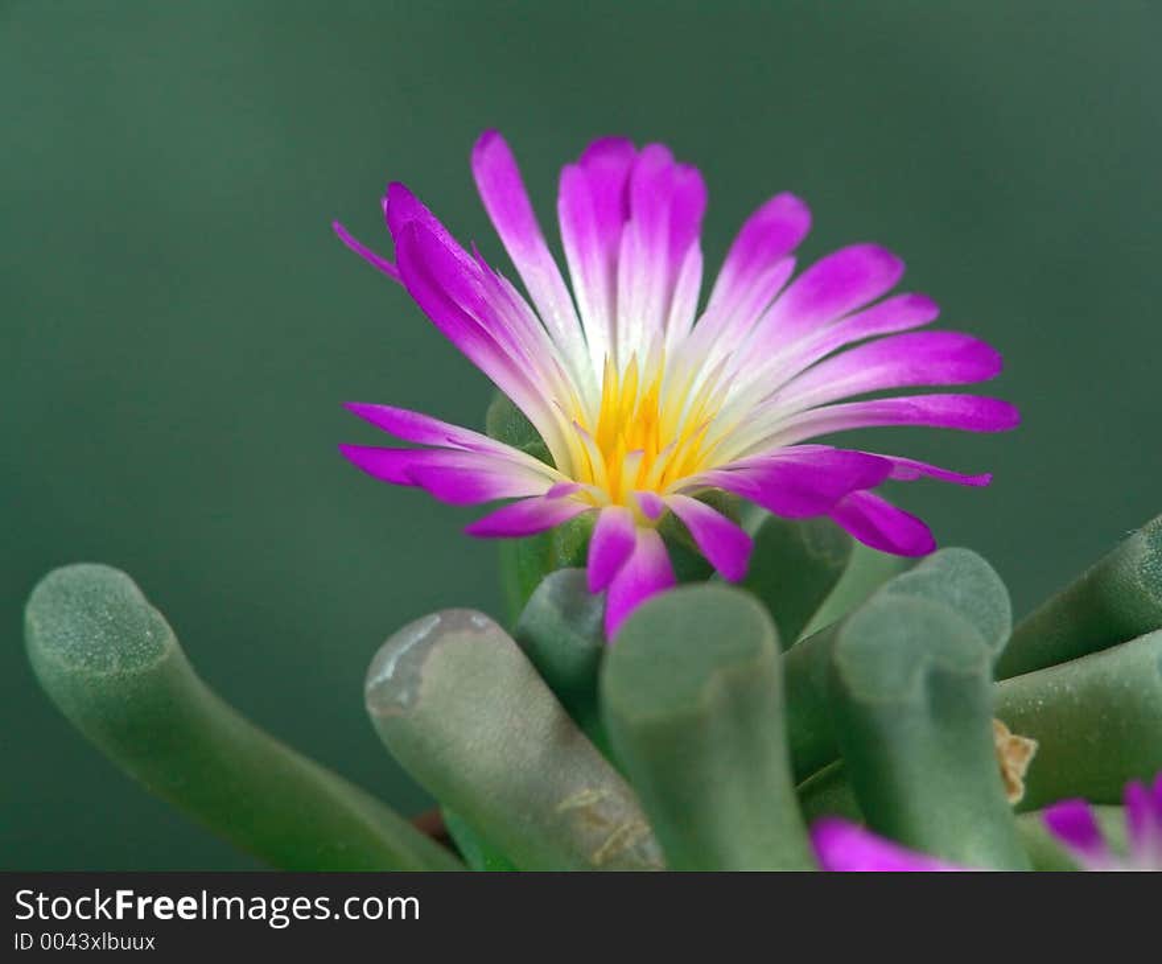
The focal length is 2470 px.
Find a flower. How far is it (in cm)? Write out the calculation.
Location: (668, 369)
Opposite edges: (341, 237), (1012, 427)
Span in the image = √((1012 - 341)² + (427 - 237)²) = 697 px
True span ≈ 2.4 cm
Distance from the camera = focal length × true span / span in the image = 2470 × 2.4 / 697 = 8.5 cm
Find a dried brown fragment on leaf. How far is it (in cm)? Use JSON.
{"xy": [1013, 759], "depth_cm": 7.7}
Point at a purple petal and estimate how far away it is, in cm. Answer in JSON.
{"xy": [903, 416], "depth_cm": 8.3}
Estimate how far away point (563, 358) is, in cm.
8.7
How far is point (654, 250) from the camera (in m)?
0.088
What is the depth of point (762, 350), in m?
0.087
